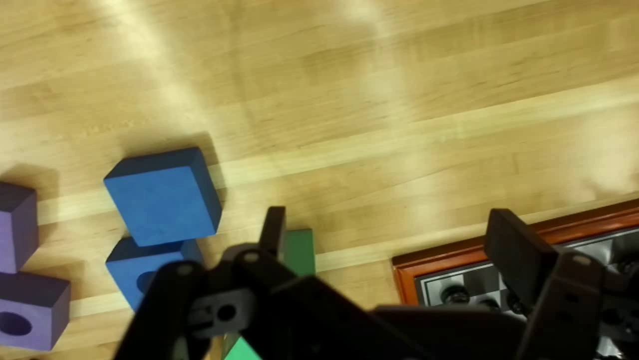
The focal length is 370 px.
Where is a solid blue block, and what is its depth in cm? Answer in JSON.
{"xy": [160, 188], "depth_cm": 30.7}
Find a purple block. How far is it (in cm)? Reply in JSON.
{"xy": [18, 215], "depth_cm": 32.3}
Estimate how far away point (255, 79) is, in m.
0.300
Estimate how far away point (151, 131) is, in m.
0.317
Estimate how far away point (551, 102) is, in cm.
32.3
